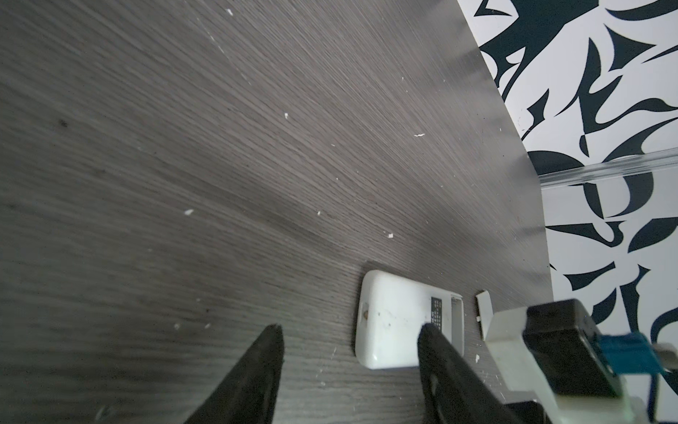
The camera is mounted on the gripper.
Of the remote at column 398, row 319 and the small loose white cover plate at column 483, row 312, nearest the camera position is the remote.
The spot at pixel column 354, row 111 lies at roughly 187mm from the camera.
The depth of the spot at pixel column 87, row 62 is 90mm.
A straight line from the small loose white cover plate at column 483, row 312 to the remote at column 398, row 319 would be 191mm long.
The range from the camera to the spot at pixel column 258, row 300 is 122mm.
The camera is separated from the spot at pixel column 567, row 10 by 413mm.
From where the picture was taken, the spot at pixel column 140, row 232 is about 96mm away.
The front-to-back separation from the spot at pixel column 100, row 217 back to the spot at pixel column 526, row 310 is 51mm.
